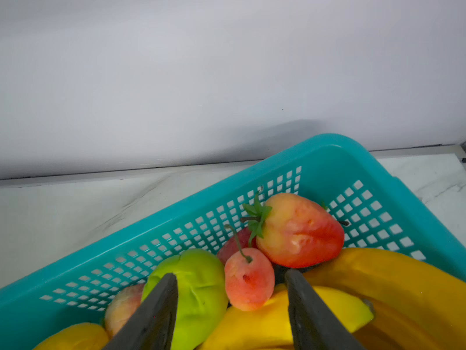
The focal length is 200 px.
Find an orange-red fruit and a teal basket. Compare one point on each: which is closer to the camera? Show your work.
Orange-red fruit: at (249, 279), depth ~ 15.0 cm
Teal basket: at (327, 169), depth ~ 19.0 cm
Depths: 15.0 < 19.0
Closer: orange-red fruit
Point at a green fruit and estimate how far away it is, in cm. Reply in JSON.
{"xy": [196, 268], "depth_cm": 16.3}
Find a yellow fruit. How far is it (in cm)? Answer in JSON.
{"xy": [86, 336], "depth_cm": 15.5}
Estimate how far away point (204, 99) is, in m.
0.213
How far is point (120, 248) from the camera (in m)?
0.160
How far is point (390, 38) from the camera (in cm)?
16.6
